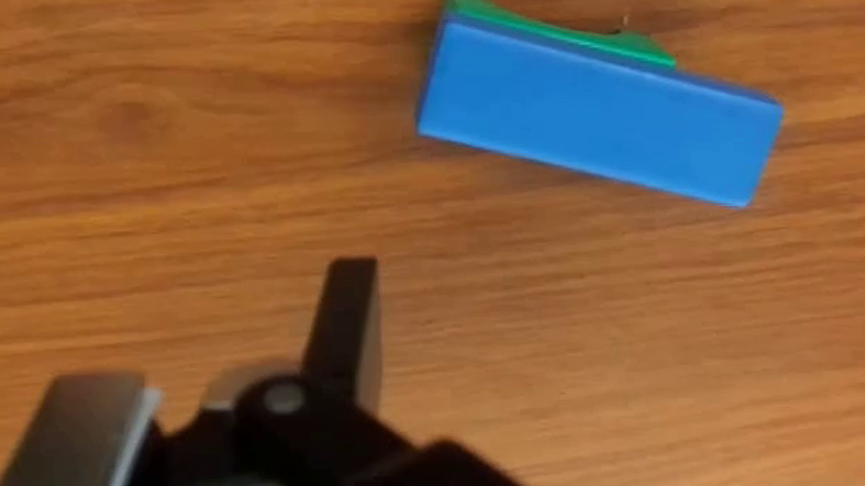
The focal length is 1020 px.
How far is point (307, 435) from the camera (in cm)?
10.7
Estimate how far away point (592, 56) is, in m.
0.244
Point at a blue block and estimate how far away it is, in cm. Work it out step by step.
Location: (601, 114)
Opposite edges: (429, 70), (767, 159)
Apparent size = √((767 - 429)² + (159 - 70)²) = 350 px
Actual size ≈ 8.7 cm
Depth = focal length · actual size / apparent size = 1020 · 8.7 / 350 = 25.4 cm
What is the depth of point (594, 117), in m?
0.248
